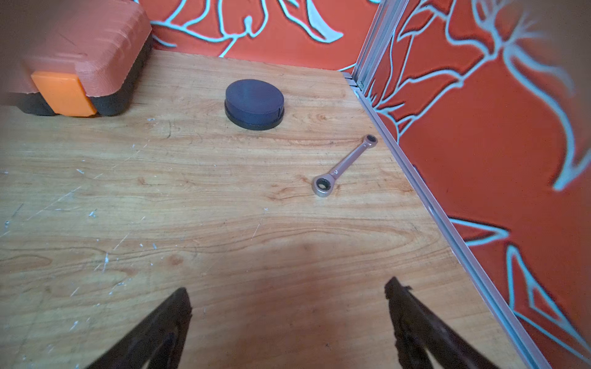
up or down, end-effector frame, gripper line to the dark round disc, how far
up 5.1 centimeters
Tell me which way, left or right, the TCP should go for the dark round disc.
left
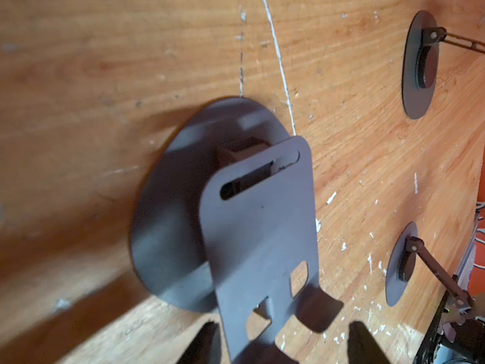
up or down, end-effector frame, gripper line to the dark round disc seen at (172, 266), how far
up 1.3 centimeters
Tell me which way, left or right, the TCP should go for the dark round disc seen at (172, 266).
left
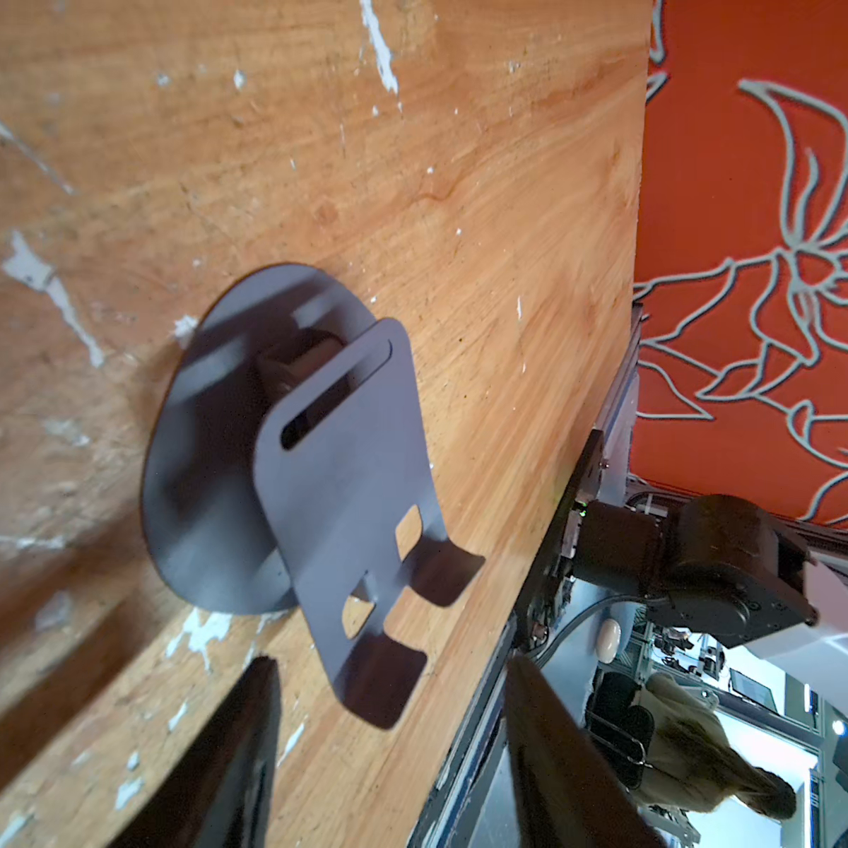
up or down, end-effector frame, gripper line to the dark round disc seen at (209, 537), how far
up 1.6 centimeters
Tell me which way, left or right, the TCP should go for the dark round disc.
left
